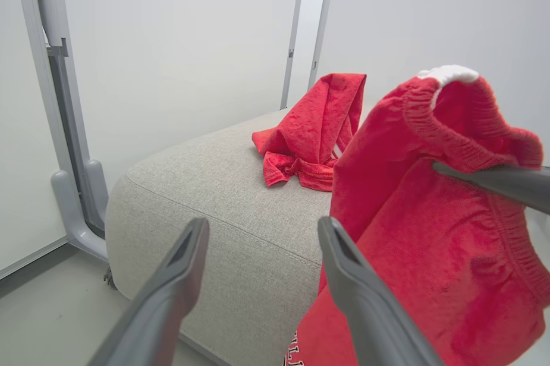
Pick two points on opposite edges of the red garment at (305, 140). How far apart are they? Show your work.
Physical size ≈ 13.1 cm
Endpoints: (301, 184), (310, 89)
Size in the image = √((310 − 301)² + (184 − 89)²) = 95 px
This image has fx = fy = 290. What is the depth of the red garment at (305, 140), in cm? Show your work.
Depth = focal length × physical size ÷ size in the image = 290 × 13.1 ÷ 95 = 40.0 cm
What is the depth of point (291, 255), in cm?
32.9
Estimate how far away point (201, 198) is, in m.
0.39
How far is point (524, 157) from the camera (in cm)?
15.5
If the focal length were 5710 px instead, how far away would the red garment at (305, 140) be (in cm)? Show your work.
Depth = focal length × physical size ÷ size in the image = 5710 × 13.1 ÷ 95 = 787.4 cm
